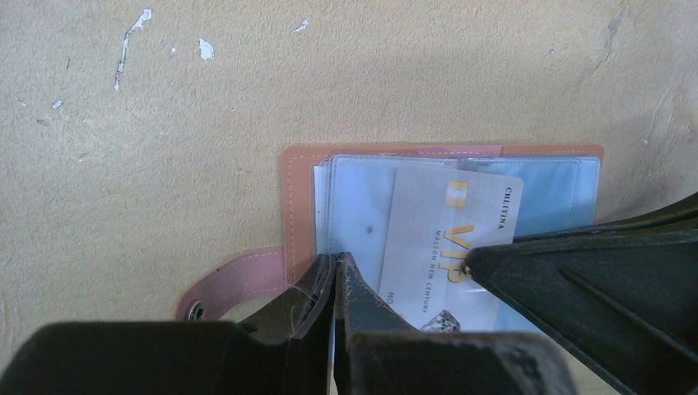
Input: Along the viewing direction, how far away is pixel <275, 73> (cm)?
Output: I'd estimate 13.6 cm.
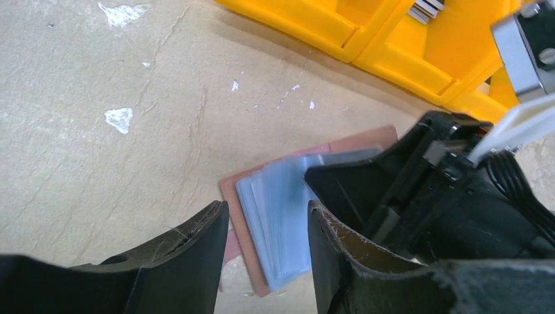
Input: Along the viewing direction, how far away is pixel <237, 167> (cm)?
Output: I'd estimate 22.3 cm.
